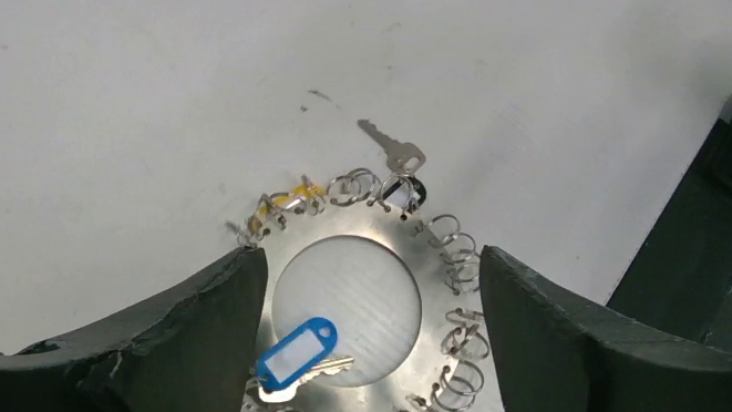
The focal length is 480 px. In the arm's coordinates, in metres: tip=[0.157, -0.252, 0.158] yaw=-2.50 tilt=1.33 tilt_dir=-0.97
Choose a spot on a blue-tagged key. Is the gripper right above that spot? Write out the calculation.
Blue-tagged key: at (295, 356)
Going straight down, the gripper lands at: (331, 335)
Error right in the image ≈ -0.020 m
Error up in the image ≈ -0.011 m
Image right, in the arm's axes = (cos(yaw), sin(yaw)) = (cos(-2.50), sin(-2.50)) = (-0.801, -0.598)
Image up, in the arm's axes = (-sin(yaw), cos(yaw)) = (0.598, -0.801)
Move = error right · image right + error up · image up = -0.020 · (-0.801, -0.598) + (-0.011) · (0.598, -0.801) = (0.009, 0.021) m
Goal = tip + move = (0.157, -0.252) + (0.009, 0.021) = (0.166, -0.231) m
Distance to move = √(0.009² + 0.021²) = 0.023 m
Lined up (within 0.02 m)? 0.023 ≥ 0.02, so no
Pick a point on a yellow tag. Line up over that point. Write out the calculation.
Yellow tag: at (295, 198)
Going straight down, the gripper lands at: (331, 335)
Error right in the image ≈ -0.027 m
Error up in the image ≈ 0.083 m
Image right, in the arm's axes = (cos(yaw), sin(yaw)) = (cos(-2.50), sin(-2.50)) = (-0.801, -0.598)
Image up, in the arm's axes = (-sin(yaw), cos(yaw)) = (0.598, -0.801)
Move = error right · image right + error up · image up = -0.027 · (-0.801, -0.598) + 0.083 · (0.598, -0.801) = (0.071, -0.050) m
Goal = tip + move = (0.157, -0.252) + (0.071, -0.050) = (0.228, -0.302) m
Distance to move = √(0.071² + (-0.050)²) = 0.087 m
Lined up before moving (within 0.02 m)? 0.087 ≥ 0.02, so no
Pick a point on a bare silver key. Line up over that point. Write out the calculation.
Bare silver key: at (392, 146)
Going straight down, the gripper lands at: (331, 335)
Error right in the image ≈ 0.035 m
Error up in the image ≈ 0.125 m
Image right, in the arm's axes = (cos(yaw), sin(yaw)) = (cos(-2.50), sin(-2.50)) = (-0.801, -0.598)
Image up, in the arm's axes = (-sin(yaw), cos(yaw)) = (0.598, -0.801)
Move = error right · image right + error up · image up = 0.035 · (-0.801, -0.598) + 0.125 · (0.598, -0.801) = (0.047, -0.121) m
Goal = tip + move = (0.157, -0.252) + (0.047, -0.121) = (0.204, -0.373) m
Distance to move = √(0.047² + (-0.121)²) = 0.130 m
Lined up before moving (within 0.02 m)? 0.130 ≥ 0.02, so no
